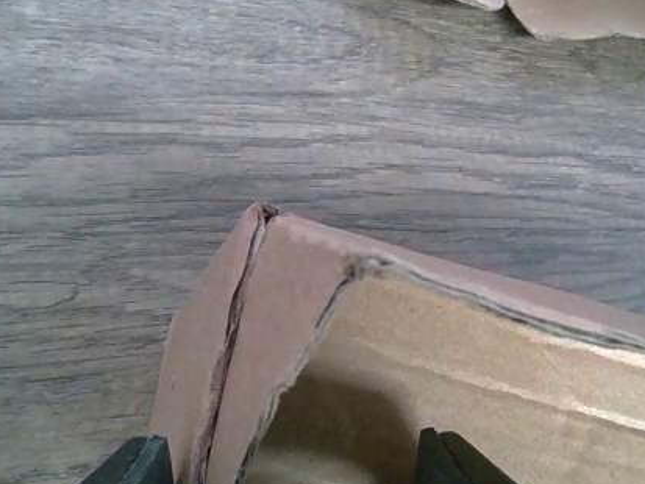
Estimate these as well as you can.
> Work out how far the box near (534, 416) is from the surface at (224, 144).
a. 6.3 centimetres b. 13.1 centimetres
b. 13.1 centimetres
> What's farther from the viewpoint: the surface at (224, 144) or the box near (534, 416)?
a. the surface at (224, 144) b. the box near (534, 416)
a. the surface at (224, 144)
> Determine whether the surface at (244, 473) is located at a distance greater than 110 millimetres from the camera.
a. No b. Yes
a. No
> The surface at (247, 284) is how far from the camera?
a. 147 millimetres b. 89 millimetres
b. 89 millimetres
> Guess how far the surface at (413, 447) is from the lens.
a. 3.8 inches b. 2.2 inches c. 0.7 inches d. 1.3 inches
a. 3.8 inches
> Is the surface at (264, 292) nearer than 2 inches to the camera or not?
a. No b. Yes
a. No
